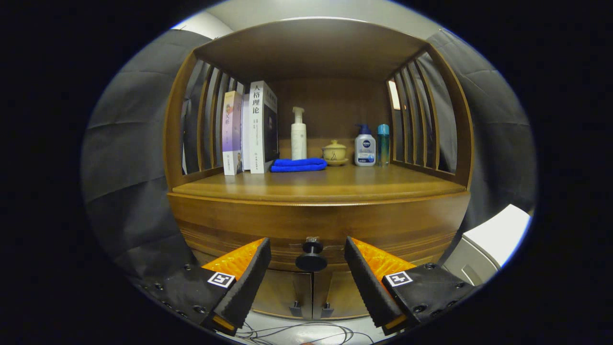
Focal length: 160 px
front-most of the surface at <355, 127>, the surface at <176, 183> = The surface at <176, 183>.
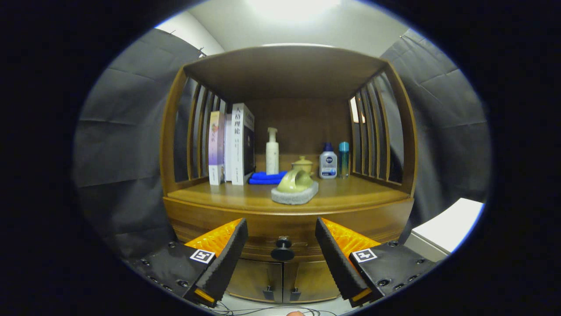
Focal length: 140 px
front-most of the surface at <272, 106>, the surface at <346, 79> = The surface at <346, 79>.
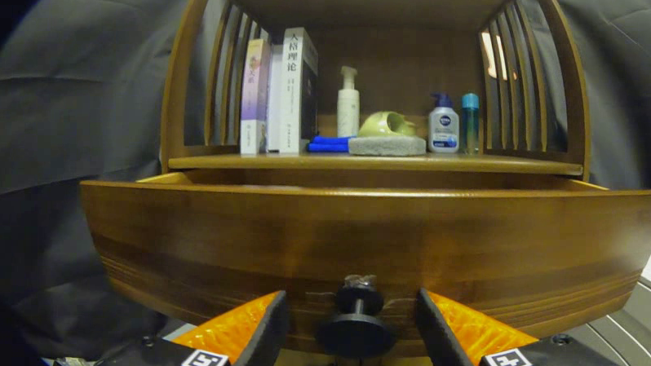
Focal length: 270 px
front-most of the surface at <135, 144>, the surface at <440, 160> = The surface at <440, 160>.
